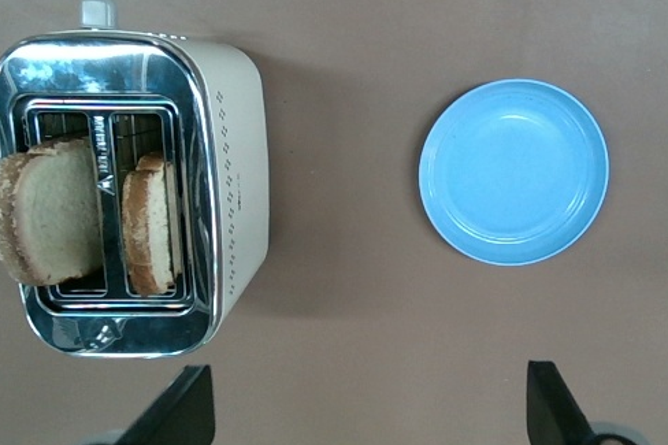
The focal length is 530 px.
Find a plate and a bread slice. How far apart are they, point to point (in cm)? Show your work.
Plate: at (514, 174), depth ~ 56.7 cm
Bread slice: at (41, 191), depth ~ 35.6 cm
Gap across the image ~ 36.2 cm
Depth gap = 56.7 - 35.6 = 21.1 cm
Total distance = sqrt(gap across the image**2 + depth gap**2) = sqrt(36.2**2 + 21.1**2) = 41.9 cm
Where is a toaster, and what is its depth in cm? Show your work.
Position in the image: (138, 92)
Edge pixels: (123, 32), (146, 356)
Apparent span = sqrt((146 - 123)**2 + (356 - 32)**2) = 325 px
True span ~ 24.6 cm
Distance from the camera = focal length * true span / apparent span = 530 * 24.6 / 325 = 40.1 cm
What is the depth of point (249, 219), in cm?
47.9
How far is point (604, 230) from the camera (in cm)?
58.9
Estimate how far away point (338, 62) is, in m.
0.546
